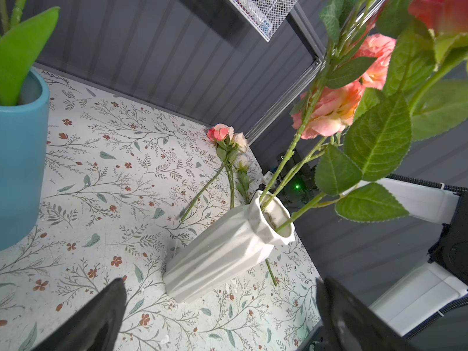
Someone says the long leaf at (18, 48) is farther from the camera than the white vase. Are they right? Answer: no
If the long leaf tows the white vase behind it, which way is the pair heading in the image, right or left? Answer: left
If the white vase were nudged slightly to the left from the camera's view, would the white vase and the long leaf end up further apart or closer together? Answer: closer together
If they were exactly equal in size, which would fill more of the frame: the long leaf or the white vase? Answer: the long leaf
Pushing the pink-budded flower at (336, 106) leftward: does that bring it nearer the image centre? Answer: yes
